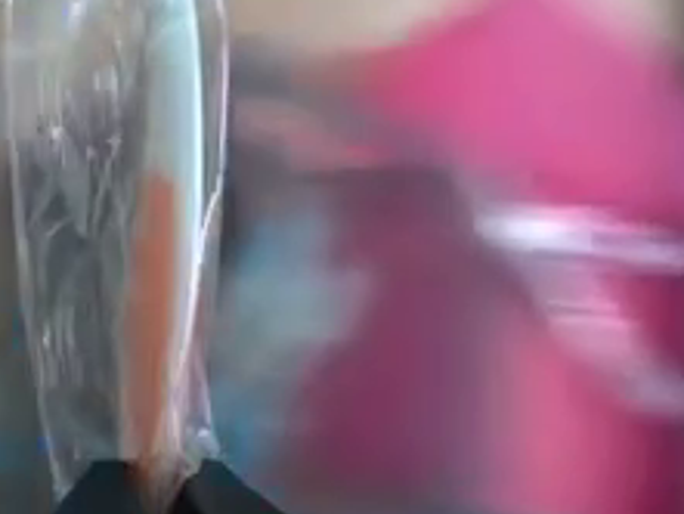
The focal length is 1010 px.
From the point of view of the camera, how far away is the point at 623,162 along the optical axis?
478 millimetres

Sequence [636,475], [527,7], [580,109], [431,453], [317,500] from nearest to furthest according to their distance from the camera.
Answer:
[431,453] < [317,500] < [527,7] < [580,109] < [636,475]

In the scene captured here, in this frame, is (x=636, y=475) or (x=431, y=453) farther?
(x=636, y=475)

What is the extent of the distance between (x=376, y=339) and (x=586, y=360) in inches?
6.62

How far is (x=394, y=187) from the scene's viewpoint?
0.32 metres

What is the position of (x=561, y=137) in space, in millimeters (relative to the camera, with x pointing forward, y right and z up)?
(455, 86, 48)

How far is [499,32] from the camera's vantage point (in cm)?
38.6

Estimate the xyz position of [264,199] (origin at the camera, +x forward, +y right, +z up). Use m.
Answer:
(0.314, -0.024, 0.017)

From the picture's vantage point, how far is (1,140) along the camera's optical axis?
0.903 feet

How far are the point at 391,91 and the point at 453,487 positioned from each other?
0.550 ft

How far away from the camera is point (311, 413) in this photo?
358 mm

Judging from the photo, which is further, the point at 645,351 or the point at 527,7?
the point at 645,351

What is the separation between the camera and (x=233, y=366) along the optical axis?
297 millimetres

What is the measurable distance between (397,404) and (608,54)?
6.38 inches

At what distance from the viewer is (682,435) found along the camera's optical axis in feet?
1.73

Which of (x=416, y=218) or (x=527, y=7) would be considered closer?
(x=416, y=218)

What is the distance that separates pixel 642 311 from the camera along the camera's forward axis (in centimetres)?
51.7

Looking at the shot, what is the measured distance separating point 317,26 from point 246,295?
0.12m

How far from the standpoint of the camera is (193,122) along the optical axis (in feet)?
0.42

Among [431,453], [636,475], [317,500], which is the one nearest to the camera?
[431,453]

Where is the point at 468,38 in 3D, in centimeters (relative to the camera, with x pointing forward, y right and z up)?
(38.8, 4.2, 7.7)

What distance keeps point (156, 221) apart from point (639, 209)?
0.42 m

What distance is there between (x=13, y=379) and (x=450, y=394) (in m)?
0.13
